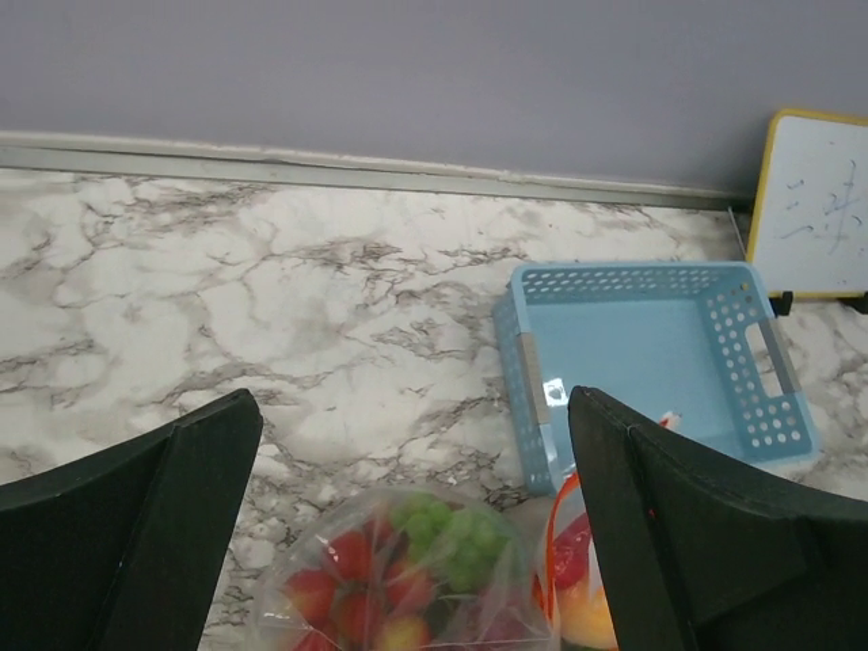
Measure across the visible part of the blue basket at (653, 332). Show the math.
Physical size ≈ 28.9 cm
Edges: (506, 383), (782, 346)
Apparent size = √((782 − 506)² + (383 − 346)²) = 278 px
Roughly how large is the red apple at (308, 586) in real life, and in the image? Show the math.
Physical size ≈ 3.3 cm
Edges: (296, 573), (329, 610)
Apparent size = √((329 − 296)² + (610 − 573)²) = 50 px
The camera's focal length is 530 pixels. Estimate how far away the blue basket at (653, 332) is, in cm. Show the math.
Distance = focal length × physical size / apparent size = 530 × 28.9 / 278 = 55.1 cm
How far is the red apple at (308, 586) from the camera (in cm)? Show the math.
Distance = focal length × physical size / apparent size = 530 × 3.3 / 50 = 35.0 cm
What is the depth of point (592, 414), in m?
0.131
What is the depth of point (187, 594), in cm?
10.5
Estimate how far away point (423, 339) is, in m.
0.521
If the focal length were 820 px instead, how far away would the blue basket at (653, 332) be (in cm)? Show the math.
Distance = focal length × physical size / apparent size = 820 × 28.9 / 278 = 85.2 cm
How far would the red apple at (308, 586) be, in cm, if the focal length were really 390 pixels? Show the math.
Distance = focal length × physical size / apparent size = 390 × 3.3 / 50 = 25.7 cm
